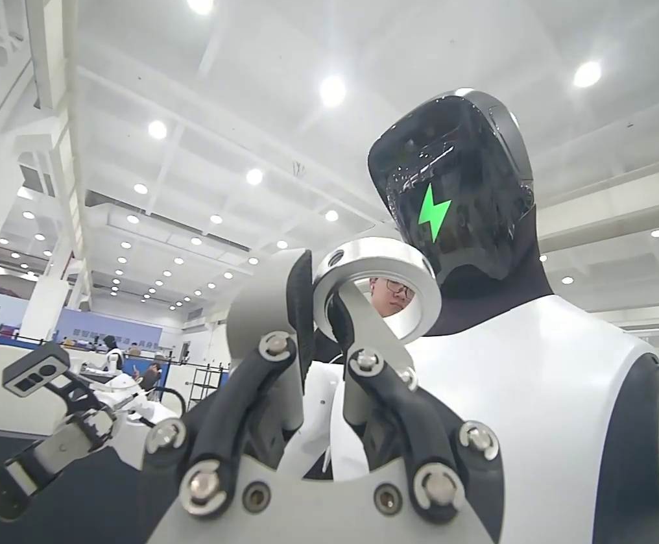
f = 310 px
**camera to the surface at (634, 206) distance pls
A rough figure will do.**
4.9 m.

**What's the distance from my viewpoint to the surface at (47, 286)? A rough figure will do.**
6.0 m.

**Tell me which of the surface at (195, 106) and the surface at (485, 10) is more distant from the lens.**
The surface at (195, 106).

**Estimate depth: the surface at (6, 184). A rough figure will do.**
4.4 m.

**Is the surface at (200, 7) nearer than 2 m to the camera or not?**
Nope.

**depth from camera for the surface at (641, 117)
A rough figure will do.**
4.2 m.

